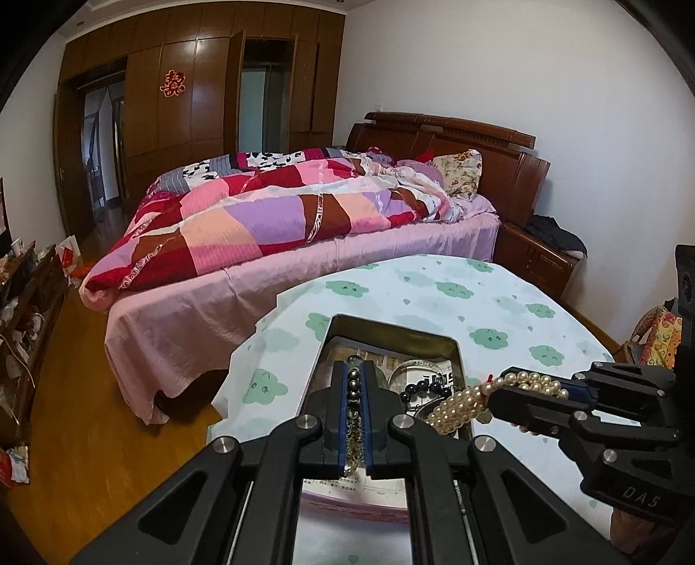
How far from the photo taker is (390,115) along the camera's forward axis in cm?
206.9

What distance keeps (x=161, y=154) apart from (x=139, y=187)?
429mm

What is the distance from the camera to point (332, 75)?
8.307 feet

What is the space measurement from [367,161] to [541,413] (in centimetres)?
178.0

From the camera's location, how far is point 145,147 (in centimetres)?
184.3

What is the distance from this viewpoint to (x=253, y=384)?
0.852 feet

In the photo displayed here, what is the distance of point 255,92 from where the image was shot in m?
2.757

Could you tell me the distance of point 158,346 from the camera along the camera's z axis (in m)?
0.613

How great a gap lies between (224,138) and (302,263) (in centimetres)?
264.5

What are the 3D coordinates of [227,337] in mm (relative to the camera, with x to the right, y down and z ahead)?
(-367, 112, 738)

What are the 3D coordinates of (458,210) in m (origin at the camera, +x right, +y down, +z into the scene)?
(0.561, -0.463, 1.250)

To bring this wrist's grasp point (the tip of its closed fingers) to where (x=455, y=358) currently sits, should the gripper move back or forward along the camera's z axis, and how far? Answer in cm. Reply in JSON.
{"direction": "forward", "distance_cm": 14.7}

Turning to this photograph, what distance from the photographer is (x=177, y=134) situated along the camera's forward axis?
79.01 inches

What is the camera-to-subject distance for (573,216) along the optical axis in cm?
120.7

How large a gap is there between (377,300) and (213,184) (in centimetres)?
87.9

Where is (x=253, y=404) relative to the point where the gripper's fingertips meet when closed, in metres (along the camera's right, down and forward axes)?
(-0.096, 0.069, 0.109)

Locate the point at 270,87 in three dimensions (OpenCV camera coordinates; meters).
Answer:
(-1.087, -2.897, 2.679)

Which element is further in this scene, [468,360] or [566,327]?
[566,327]

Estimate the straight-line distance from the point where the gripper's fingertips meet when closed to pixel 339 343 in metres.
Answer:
0.185

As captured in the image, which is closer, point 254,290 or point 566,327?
point 566,327

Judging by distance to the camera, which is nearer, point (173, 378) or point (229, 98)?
point (173, 378)

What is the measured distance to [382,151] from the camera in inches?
85.31

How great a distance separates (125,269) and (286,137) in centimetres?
280.2

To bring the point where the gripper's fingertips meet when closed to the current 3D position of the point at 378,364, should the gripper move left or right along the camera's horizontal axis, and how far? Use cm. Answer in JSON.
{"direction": "right", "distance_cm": 3.3}

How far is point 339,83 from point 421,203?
281.3cm

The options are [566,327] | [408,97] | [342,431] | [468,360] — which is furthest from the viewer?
[408,97]

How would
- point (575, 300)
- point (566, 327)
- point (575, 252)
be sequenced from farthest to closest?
point (575, 300)
point (575, 252)
point (566, 327)
